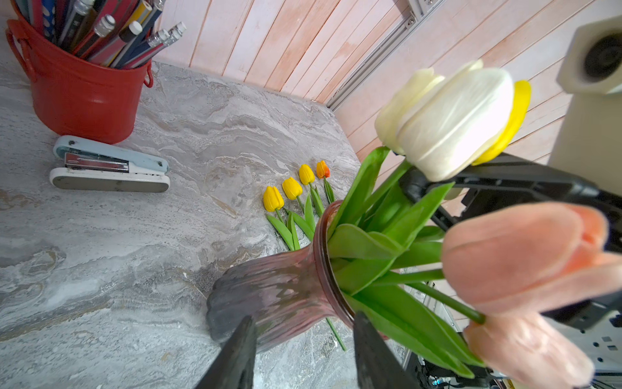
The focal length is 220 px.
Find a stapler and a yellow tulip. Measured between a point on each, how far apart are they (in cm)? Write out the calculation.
Stapler: at (102, 166), depth ≈ 24.2 cm
Yellow tulip: at (273, 199), depth ≈ 39.8 cm
Offset across the image ≈ 17.1 cm
Depth offset = 39.8 - 24.2 = 15.6 cm
Total distance = √(offset across the image² + depth offset²) = √(17.1² + 15.6²) = 23.1 cm
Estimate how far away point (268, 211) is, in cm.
41.0
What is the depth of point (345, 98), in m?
0.816
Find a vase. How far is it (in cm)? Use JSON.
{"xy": [282, 288], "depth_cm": 19.3}
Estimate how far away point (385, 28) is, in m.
0.643
